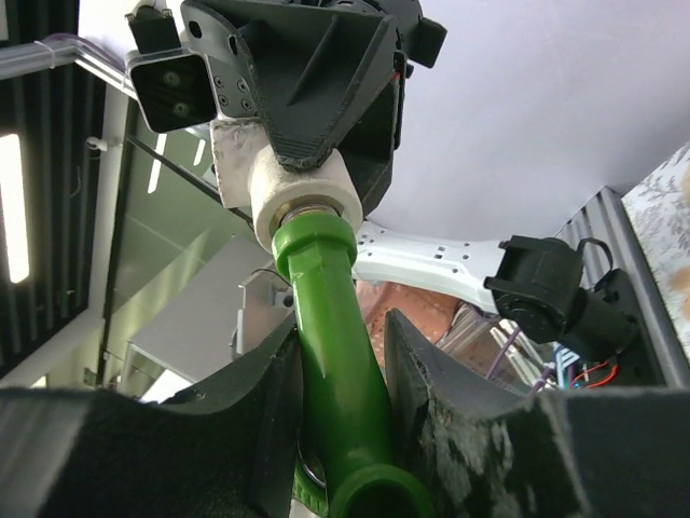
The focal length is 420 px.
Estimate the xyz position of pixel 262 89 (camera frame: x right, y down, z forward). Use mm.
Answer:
(-32, -64, 155)

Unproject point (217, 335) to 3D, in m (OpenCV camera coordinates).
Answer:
(-0.717, 0.388, 2.298)

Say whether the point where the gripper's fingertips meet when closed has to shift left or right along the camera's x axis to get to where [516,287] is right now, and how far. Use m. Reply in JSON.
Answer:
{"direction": "right", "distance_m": 0.159}

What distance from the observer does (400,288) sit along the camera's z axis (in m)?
0.892

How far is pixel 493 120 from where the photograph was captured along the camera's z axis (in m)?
0.639

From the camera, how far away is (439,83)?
633 millimetres

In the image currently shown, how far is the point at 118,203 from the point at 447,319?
307.5 cm

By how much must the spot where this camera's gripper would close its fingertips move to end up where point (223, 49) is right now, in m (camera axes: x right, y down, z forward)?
(-0.055, -0.114, 0.037)

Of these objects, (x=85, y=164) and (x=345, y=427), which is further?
(x=85, y=164)

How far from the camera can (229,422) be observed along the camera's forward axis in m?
0.046

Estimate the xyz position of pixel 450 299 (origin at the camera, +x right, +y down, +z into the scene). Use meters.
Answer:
(0.226, 0.079, 0.942)

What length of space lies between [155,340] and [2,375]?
213.3 centimetres

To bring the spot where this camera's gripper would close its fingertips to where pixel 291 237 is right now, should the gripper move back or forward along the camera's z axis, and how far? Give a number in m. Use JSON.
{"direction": "back", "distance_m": 0.021}

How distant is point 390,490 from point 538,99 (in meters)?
0.651

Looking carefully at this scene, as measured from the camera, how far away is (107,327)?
14.018 ft

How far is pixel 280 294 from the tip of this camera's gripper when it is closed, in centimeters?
76.8

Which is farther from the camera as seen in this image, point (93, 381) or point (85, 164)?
point (93, 381)

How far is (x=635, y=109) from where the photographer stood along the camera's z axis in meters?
0.571

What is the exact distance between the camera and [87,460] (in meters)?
0.031

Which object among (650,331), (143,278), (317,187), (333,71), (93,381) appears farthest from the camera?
(93,381)

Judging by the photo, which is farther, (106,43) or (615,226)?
(106,43)

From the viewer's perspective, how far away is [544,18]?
54.6 cm

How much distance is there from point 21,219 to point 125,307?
1691 mm

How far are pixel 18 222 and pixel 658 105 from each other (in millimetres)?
3122

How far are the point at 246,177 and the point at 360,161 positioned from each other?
6.1cm

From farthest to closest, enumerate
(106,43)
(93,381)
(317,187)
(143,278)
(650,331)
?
1. (93,381)
2. (143,278)
3. (106,43)
4. (650,331)
5. (317,187)

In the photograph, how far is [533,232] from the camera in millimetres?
726
